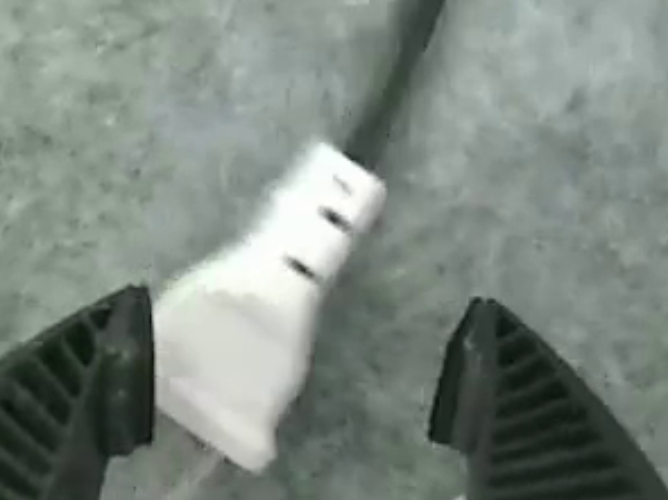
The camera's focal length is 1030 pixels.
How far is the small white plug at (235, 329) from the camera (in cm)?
12.9
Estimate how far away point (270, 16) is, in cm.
13.3
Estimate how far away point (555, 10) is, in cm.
13.3
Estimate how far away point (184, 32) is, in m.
0.133
